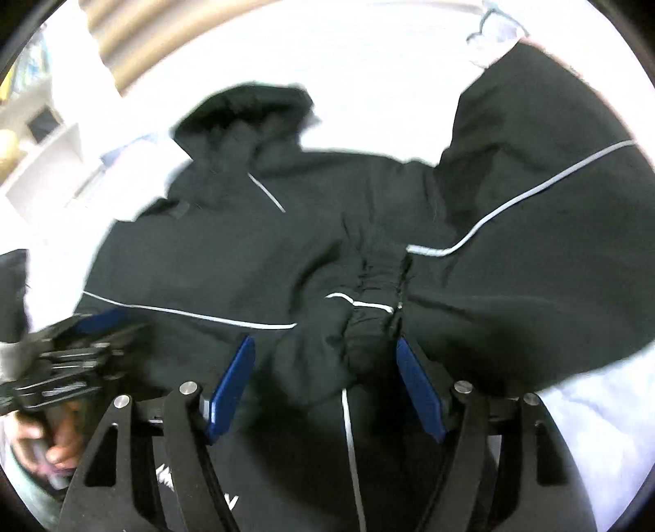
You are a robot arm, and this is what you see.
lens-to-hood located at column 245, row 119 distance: 39 centimetres
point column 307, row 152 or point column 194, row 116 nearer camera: point column 307, row 152
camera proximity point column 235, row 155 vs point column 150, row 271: point column 150, row 271
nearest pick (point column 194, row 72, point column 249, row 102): point column 249, row 102
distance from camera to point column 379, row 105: 39 centimetres
